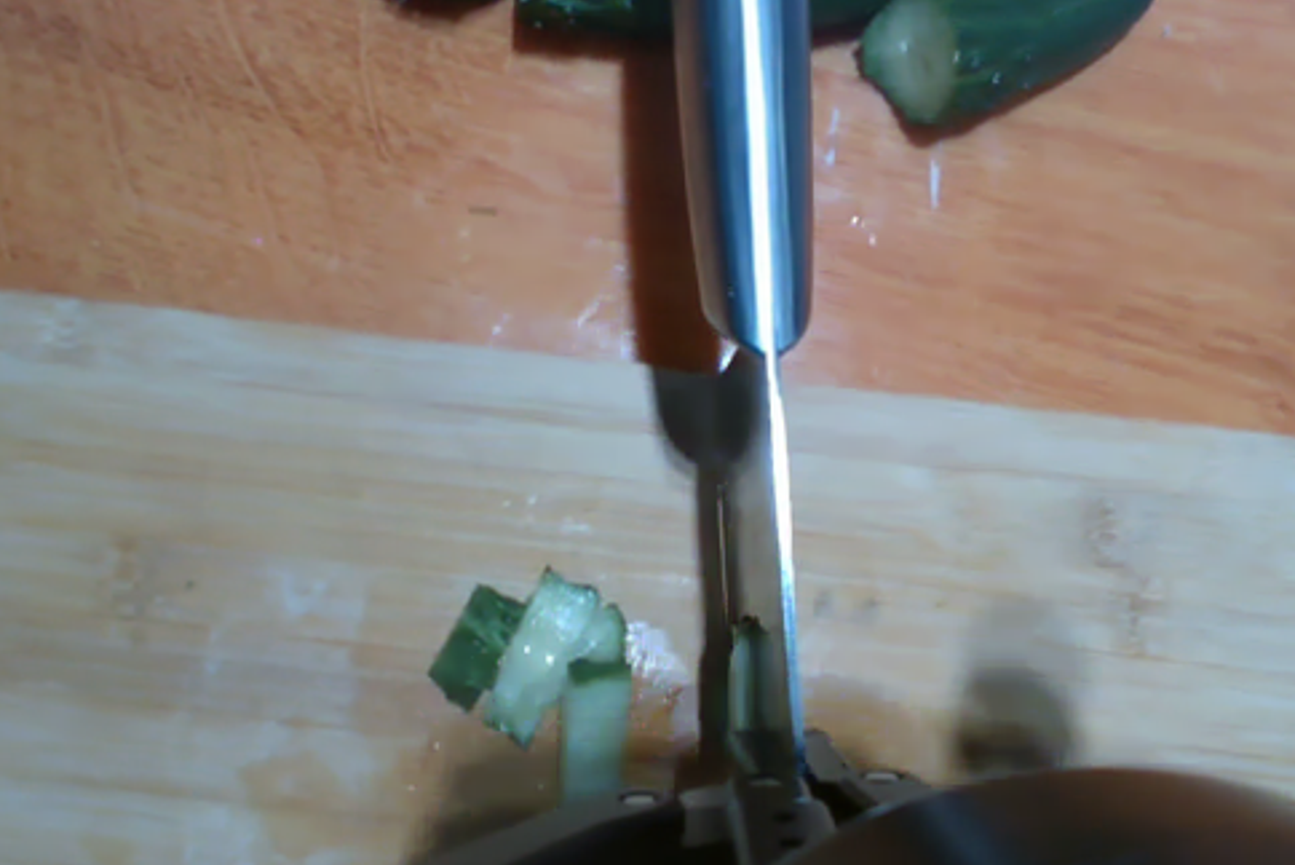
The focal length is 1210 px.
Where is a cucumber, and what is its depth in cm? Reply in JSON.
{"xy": [964, 49], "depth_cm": 28.0}
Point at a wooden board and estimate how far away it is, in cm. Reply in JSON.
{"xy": [231, 496], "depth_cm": 28.3}
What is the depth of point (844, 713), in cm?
27.3
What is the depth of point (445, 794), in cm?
27.3
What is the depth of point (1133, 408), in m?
0.297
